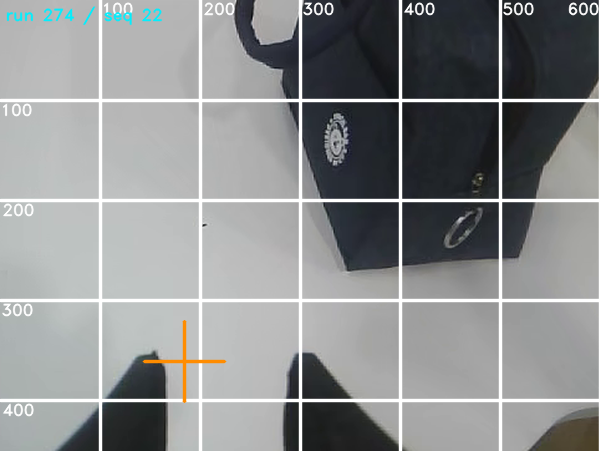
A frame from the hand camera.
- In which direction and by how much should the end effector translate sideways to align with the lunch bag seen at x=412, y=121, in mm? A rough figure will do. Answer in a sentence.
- The off-center distance of the lunch bag seen at x=412, y=121 from the gripper centerline is 96 mm right.
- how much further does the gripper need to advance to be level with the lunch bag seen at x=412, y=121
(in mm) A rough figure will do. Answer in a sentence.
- The axial distance from the jaws to the lunch bag seen at x=412, y=121 is 209 mm.
